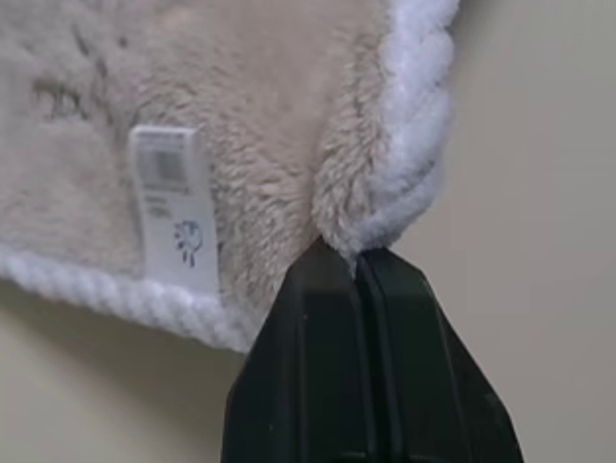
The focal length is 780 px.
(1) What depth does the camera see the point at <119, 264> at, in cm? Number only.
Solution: 19.5
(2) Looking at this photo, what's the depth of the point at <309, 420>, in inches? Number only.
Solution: 3.3
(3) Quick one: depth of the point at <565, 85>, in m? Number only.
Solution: 0.196
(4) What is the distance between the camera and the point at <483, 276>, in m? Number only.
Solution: 0.197
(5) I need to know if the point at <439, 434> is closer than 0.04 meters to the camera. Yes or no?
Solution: No.
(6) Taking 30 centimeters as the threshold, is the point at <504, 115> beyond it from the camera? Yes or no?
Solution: No.
